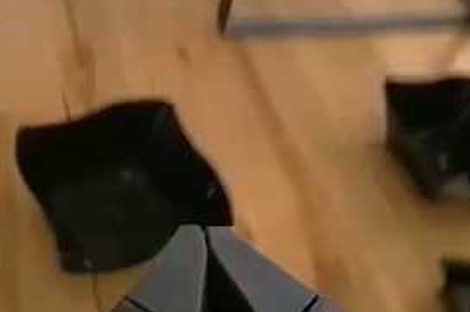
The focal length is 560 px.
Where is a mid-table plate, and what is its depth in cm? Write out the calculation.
Pixel: (115, 182)
Endpoints: (43, 212), (192, 147)
Size in the image = sqrt((192 - 43)^2 + (212 - 147)^2) = 163 px
Physical size: about 8.5 cm
Depth = focal length * physical size / size in the image = 560 * 8.5 / 163 = 29.2 cm
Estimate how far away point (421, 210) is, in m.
0.321
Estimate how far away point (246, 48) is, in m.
0.388
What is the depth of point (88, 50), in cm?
36.4
